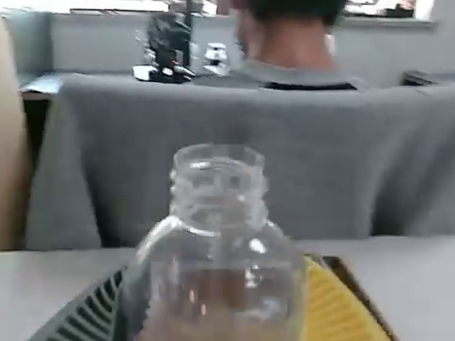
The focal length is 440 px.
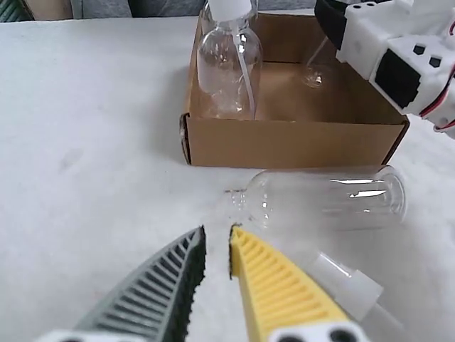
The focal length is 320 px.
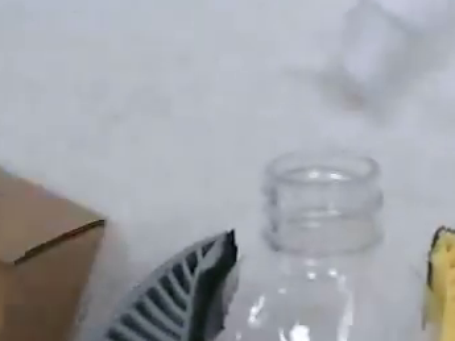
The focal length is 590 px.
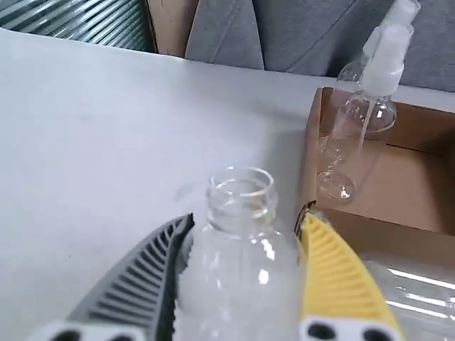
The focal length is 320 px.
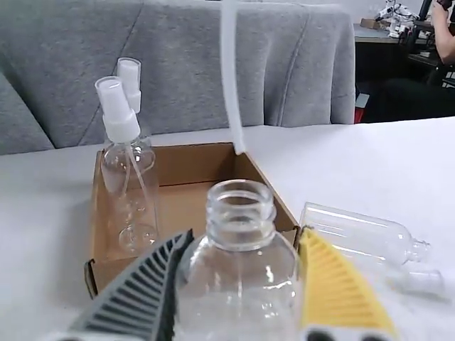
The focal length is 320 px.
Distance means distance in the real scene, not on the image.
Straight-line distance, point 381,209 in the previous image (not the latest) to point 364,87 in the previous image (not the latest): 11.7 cm.
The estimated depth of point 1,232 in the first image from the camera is 103.7 cm.
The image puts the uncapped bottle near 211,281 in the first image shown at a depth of 9.0 cm.
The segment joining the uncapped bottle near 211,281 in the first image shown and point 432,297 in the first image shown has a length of 37.7 cm.
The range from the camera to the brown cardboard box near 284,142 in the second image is 21.5 cm.
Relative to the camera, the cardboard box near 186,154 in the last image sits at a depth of 35.2 cm.
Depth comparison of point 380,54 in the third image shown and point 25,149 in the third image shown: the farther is point 25,149 in the third image shown.
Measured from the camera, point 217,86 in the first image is 43.9 cm away.
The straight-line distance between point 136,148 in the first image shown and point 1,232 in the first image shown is 77.2 cm.
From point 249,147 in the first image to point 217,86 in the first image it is 7.0 cm.
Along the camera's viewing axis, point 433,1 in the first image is 213.4 cm out.
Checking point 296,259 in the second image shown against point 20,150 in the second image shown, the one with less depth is point 296,259 in the second image shown.
